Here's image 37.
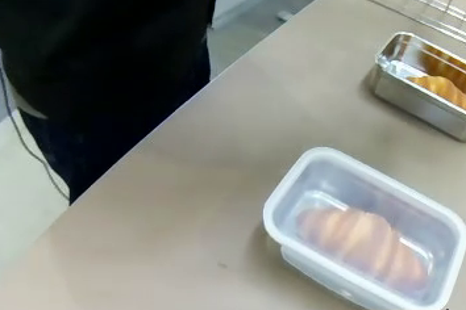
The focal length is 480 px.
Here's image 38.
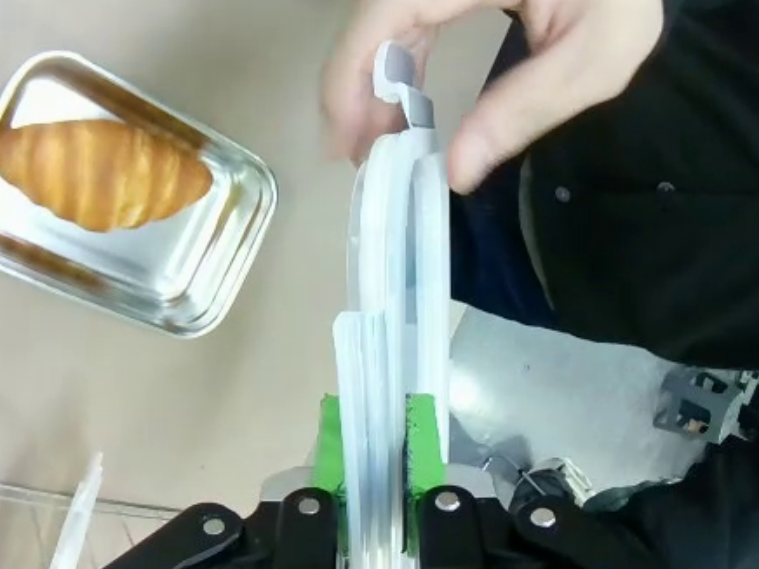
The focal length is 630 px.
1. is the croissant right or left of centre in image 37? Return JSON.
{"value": "right"}
